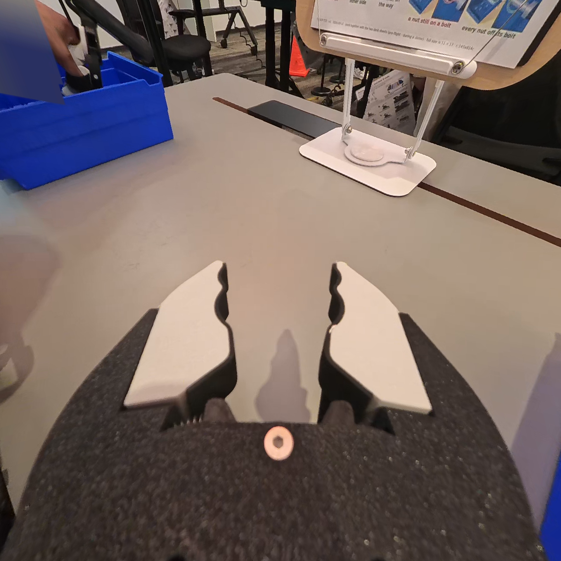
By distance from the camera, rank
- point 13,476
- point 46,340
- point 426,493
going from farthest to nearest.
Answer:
1. point 46,340
2. point 13,476
3. point 426,493

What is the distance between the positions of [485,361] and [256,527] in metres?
0.283

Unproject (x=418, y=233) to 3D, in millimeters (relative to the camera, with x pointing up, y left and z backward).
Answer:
(67, -196, -335)

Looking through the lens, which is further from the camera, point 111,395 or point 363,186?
point 363,186

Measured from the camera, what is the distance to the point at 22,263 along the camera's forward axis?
0.949 feet

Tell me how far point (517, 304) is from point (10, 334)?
54.4 cm

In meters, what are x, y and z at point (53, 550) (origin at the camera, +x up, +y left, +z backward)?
(-0.042, 0.035, -0.036)

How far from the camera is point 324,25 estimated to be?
0.343m

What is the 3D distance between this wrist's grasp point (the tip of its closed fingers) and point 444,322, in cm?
21.7

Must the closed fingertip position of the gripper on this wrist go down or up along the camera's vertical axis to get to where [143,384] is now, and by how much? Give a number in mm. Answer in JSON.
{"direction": "down", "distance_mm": 37}

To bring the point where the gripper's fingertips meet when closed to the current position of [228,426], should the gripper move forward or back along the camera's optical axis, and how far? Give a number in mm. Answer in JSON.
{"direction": "back", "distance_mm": 92}

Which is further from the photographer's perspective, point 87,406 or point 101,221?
point 101,221

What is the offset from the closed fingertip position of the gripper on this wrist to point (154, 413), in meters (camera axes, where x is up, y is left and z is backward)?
(-0.042, 0.031, 0.086)

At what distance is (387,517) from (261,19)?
723.4 centimetres

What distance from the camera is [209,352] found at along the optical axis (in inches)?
2.88

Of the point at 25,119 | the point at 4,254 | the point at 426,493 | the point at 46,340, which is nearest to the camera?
the point at 426,493

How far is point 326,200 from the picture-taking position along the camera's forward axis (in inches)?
14.80

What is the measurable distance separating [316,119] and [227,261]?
47.2cm

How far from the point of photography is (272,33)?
2059 mm

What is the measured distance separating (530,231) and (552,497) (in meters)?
0.330

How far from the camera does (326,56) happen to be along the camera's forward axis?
8.690 feet

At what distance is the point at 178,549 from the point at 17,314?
0.338 m

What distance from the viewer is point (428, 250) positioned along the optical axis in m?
0.317

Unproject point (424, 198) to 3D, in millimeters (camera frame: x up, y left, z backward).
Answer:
(133, -234, -383)

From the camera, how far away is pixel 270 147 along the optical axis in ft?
1.555

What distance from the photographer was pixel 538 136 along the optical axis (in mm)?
796

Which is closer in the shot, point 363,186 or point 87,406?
point 87,406
